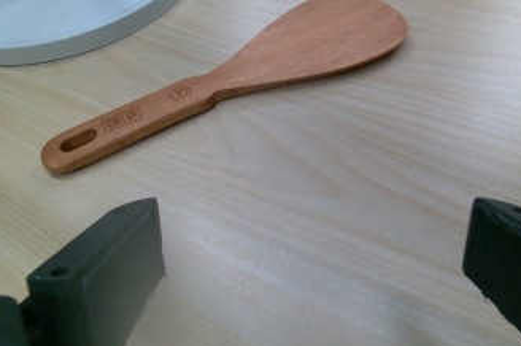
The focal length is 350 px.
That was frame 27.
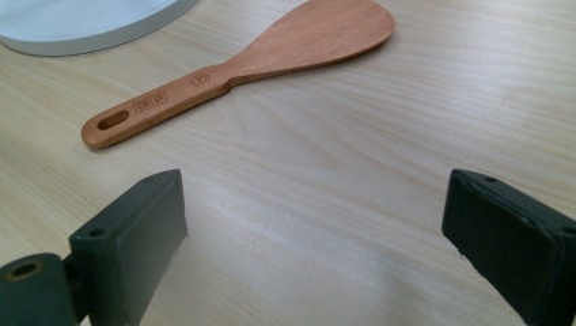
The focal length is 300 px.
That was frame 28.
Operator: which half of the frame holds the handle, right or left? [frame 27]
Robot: left
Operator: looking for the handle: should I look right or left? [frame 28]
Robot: left
